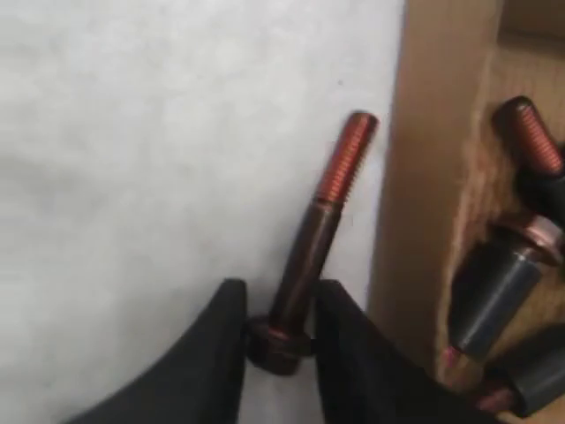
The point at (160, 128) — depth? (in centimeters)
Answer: 11.0 centimeters
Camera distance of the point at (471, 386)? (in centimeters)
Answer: 14.0 centimeters
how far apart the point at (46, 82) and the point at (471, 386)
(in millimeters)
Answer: 150 millimeters
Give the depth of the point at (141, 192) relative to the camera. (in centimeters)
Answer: 11.2 centimeters
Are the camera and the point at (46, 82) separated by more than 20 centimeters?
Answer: nope
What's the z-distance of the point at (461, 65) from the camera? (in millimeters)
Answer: 95 millimeters
